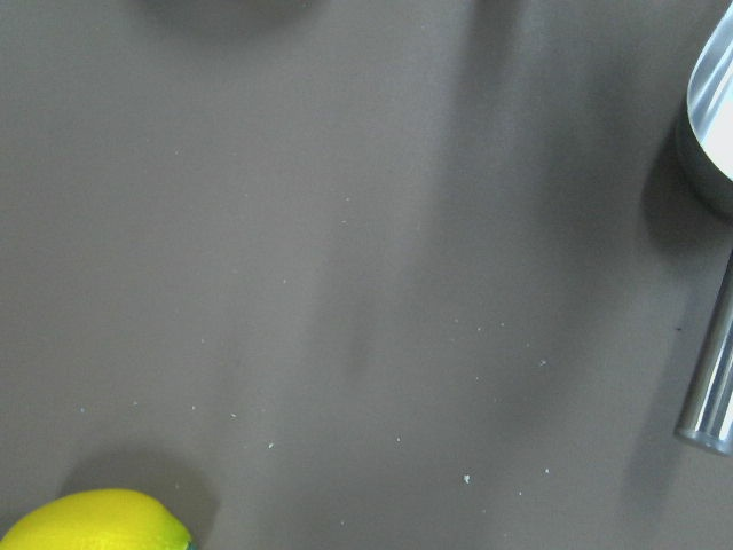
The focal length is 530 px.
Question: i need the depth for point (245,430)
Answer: It's about 27.1 centimeters away.

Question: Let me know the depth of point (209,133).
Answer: I'd estimate 29.6 centimeters.

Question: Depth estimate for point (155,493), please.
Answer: 27.4 centimeters from the camera.

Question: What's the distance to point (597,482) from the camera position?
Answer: 24.4 centimeters, roughly.

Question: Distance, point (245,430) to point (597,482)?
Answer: I get 17.2 centimeters.

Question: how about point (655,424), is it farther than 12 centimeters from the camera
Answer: Yes.

